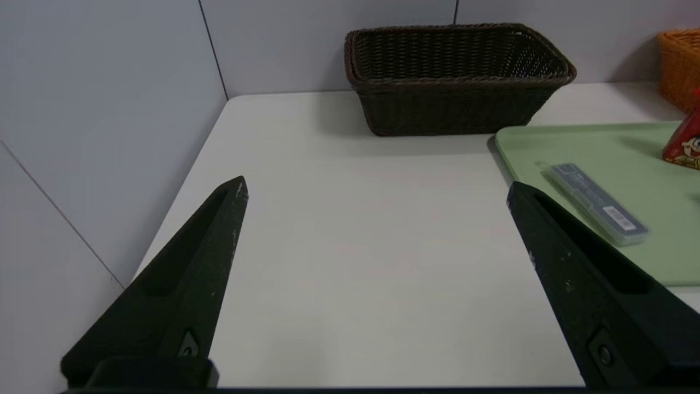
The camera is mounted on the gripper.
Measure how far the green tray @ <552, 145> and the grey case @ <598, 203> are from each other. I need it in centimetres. 13.3
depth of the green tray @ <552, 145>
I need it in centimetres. 48.9
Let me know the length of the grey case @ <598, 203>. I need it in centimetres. 12.4
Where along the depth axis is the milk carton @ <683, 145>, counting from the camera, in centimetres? 43.5
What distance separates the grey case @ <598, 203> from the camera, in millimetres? 382
